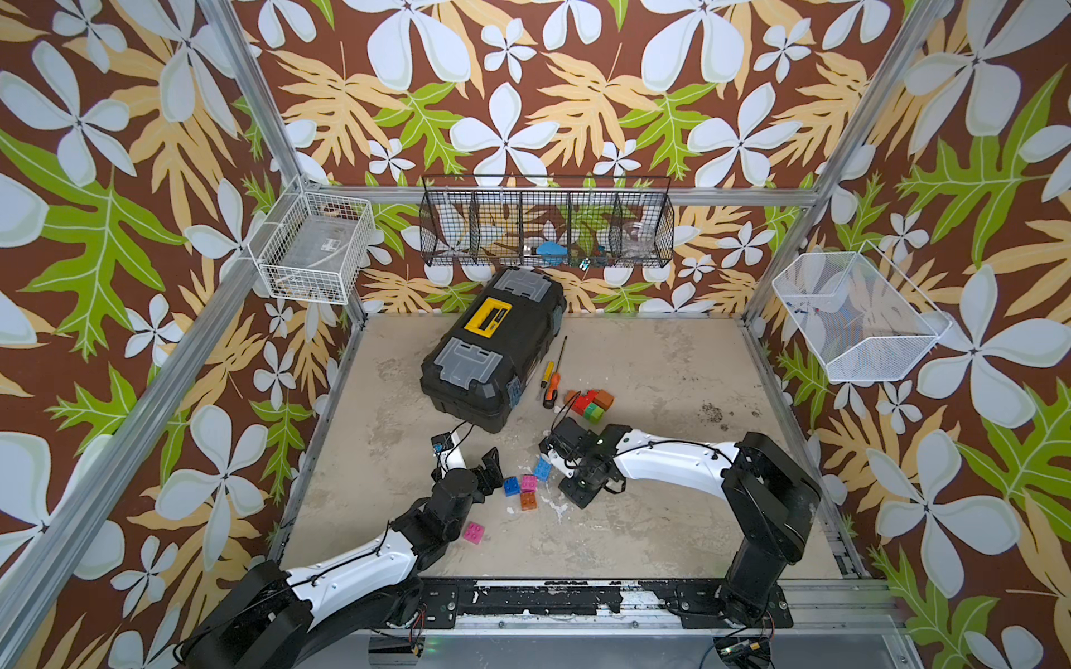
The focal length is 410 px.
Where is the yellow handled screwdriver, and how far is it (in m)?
(549, 369), 1.092 m
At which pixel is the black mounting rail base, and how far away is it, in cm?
(446, 604), 75.5 cm
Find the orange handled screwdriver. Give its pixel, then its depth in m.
(553, 384), 1.060 m
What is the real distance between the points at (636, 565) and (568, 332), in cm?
62.8
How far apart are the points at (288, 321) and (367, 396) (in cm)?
26.0
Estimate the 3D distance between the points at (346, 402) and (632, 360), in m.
0.764
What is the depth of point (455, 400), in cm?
90.8
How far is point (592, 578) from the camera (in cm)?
79.4
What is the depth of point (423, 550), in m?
0.613
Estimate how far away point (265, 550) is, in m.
0.852
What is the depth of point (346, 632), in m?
0.562
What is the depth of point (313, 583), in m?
0.474
